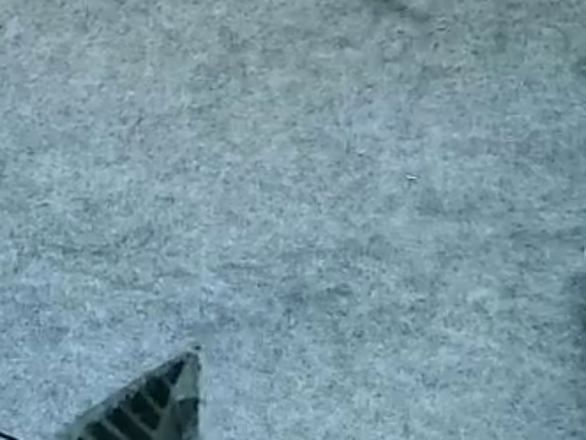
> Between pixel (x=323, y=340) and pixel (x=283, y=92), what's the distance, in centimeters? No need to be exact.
8 centimeters
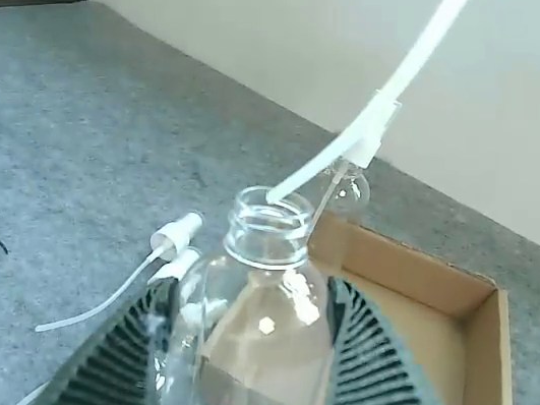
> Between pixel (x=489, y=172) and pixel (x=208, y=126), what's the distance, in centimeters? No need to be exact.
28 centimeters
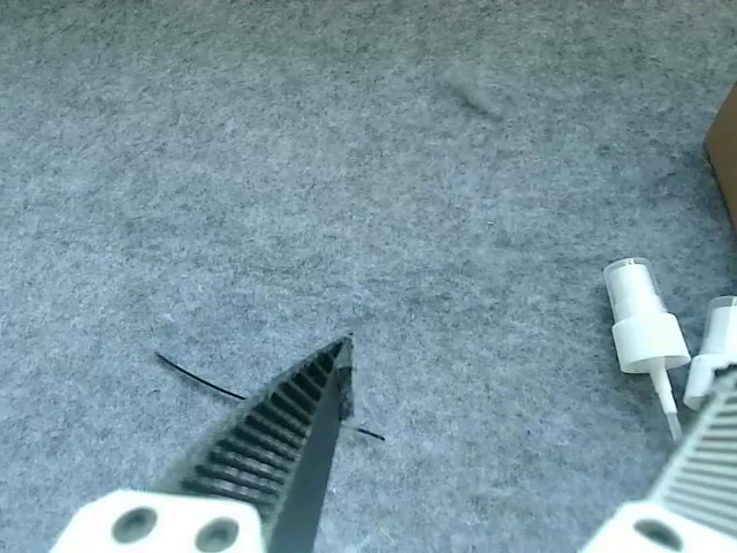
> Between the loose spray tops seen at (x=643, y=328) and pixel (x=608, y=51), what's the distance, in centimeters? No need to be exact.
15 centimeters
